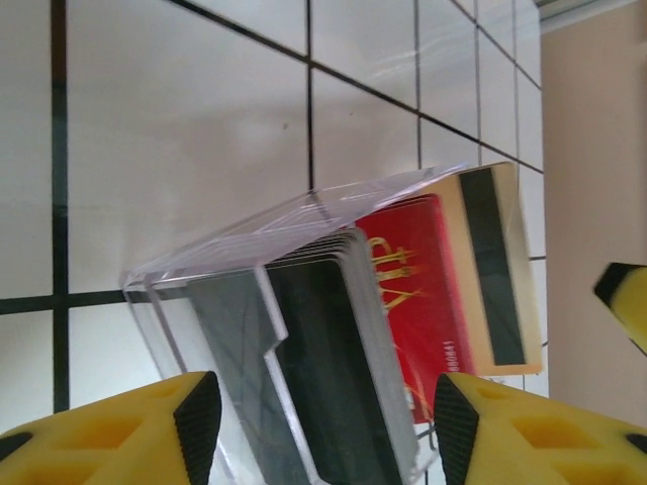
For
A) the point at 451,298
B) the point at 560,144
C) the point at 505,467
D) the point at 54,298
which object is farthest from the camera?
the point at 560,144

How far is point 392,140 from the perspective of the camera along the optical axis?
0.23m

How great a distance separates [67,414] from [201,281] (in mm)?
49

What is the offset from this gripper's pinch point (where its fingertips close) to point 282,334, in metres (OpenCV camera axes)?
(-0.012, -0.010, 0.013)

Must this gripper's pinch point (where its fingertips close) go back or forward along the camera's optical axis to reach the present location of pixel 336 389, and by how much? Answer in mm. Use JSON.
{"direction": "forward", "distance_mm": 22}

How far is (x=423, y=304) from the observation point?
14.2 centimetres

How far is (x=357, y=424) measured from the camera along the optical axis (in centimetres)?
11.9

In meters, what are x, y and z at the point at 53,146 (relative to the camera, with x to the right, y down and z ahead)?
(-0.074, -0.027, 0.109)

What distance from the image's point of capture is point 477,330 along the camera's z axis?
167mm

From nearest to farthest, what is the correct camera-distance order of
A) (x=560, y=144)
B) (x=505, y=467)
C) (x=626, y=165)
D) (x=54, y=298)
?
(x=505, y=467) → (x=54, y=298) → (x=626, y=165) → (x=560, y=144)

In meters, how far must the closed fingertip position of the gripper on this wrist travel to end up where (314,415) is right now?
0.03

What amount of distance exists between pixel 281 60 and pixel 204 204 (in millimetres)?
75

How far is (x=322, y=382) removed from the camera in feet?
0.38

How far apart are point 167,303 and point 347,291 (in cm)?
6.0

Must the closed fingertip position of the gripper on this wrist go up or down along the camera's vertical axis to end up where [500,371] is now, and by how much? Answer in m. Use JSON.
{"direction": "down", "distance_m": 0.020}

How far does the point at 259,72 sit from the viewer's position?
162mm

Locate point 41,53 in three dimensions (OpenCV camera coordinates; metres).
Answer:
(-0.076, -0.052, 0.107)

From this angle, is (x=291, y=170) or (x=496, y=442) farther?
(x=291, y=170)

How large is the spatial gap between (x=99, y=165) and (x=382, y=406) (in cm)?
11.0

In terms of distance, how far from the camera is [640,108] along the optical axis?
1.512ft

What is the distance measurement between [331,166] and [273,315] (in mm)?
107

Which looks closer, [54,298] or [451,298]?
[54,298]

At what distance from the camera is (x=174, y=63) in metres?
0.14

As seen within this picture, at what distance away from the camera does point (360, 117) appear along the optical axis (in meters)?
0.21

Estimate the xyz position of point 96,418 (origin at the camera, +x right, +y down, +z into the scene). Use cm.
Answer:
(-4.0, 3.1, 7.1)

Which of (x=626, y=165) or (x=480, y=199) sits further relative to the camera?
(x=626, y=165)

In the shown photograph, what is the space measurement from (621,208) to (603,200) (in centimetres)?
2.1
